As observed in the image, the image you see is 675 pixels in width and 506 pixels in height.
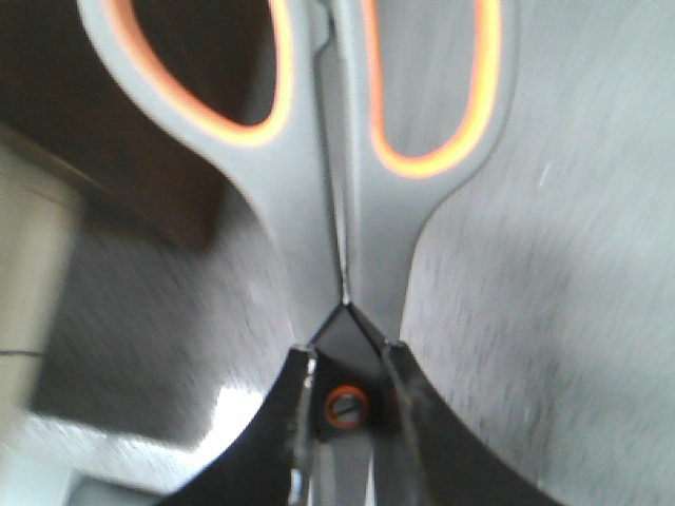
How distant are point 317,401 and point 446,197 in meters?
0.05

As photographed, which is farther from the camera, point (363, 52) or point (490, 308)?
point (490, 308)

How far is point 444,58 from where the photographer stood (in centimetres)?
32.0

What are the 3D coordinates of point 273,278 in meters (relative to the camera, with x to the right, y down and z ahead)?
(-0.038, 0.021, 0.290)

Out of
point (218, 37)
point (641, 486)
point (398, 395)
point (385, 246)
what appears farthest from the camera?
point (641, 486)

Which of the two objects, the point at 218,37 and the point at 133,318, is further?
the point at 133,318

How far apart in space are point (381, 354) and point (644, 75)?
0.30 metres

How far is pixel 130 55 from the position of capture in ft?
0.29

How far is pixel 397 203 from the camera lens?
3.97 inches

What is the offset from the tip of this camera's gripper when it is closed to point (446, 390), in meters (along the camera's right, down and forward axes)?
(0.055, 0.047, 0.158)

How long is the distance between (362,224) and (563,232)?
22.4cm

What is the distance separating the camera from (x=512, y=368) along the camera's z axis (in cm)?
27.6

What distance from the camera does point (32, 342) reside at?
0.29m

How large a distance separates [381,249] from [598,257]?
0.746ft

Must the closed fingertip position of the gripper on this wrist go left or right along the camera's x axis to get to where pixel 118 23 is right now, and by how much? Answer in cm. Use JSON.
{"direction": "left", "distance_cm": 3.8}

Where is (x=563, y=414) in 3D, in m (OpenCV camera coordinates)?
(0.115, 0.090, 0.270)

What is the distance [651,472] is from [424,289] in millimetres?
144

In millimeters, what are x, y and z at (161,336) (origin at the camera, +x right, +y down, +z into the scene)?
(-99, 53, 287)

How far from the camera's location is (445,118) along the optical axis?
1.020 ft

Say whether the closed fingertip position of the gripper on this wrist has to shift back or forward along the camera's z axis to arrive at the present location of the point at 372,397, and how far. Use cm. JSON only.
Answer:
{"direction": "back", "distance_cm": 2.8}

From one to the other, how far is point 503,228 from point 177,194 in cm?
17.7

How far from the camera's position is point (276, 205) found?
106 mm

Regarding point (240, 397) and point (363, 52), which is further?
point (240, 397)

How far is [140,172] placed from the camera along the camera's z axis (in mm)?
197

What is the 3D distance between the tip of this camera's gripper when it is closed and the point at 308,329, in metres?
0.02

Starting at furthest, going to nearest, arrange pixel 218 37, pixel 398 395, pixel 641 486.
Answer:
pixel 641 486, pixel 218 37, pixel 398 395

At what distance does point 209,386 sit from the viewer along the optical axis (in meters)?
0.28
